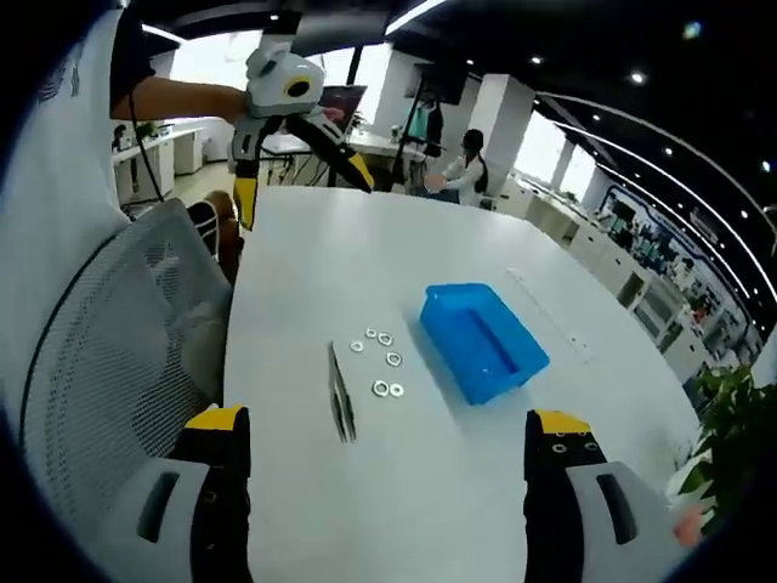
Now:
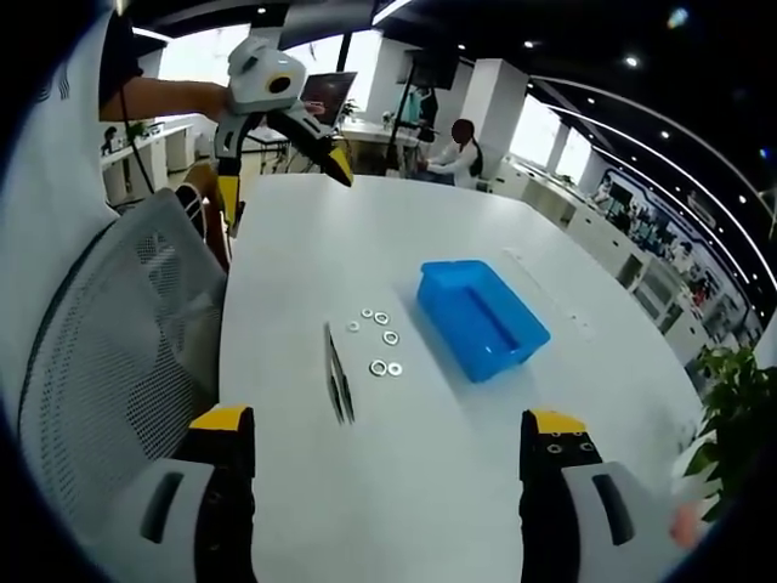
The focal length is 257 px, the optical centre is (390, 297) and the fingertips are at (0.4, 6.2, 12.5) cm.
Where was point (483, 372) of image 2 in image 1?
[482, 394]
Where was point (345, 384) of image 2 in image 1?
[348, 404]
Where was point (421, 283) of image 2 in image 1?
[425, 305]
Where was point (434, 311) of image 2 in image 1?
[436, 333]
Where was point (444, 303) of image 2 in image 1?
[447, 325]
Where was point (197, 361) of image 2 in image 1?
[200, 368]
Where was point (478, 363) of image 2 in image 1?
[478, 386]
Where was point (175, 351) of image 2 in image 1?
[182, 359]
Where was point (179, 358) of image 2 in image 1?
[184, 366]
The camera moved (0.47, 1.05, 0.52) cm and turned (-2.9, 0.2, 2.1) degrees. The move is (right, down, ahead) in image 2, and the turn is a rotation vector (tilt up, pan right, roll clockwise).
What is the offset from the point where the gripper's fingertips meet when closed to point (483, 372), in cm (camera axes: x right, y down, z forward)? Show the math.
Same point in image 1: (482, 394)
Lens distortion: small
With the camera's turn undone = (482, 394) rotated by (2.9, -0.2, -2.1) degrees = (483, 376)
Disparity in y = 376 − 372 = 4 px, too small to triangulate
Depth by eye ≈ 26.1 cm
Right of the camera ≈ 10.2 cm
Down from the camera ≈ 8.2 cm
From the fingertips = (right, down, depth) − fingertips = (10.2, 8.2, 26.1) − (0.4, 6.2, 12.5) = (9.8, 2.0, 13.6) cm
Between the fingers? no
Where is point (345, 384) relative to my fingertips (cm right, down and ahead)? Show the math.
Same point in image 1: (348, 404)
Lens distortion: small
With the camera's turn undone = (348, 404) rotated by (2.9, -0.2, -2.1) degrees = (352, 391)
Disparity in x = 352 − 345 = 7 px, too small to triangulate
Depth by eye ≈ 24.8 cm
Right of the camera ≈ -4.5 cm
Down from the camera ≈ 8.9 cm
From the fingertips = (right, down, depth) − fingertips = (-4.5, 8.9, 24.8) − (0.4, 6.2, 12.5) = (-4.9, 2.7, 12.3) cm
Between the fingers? no
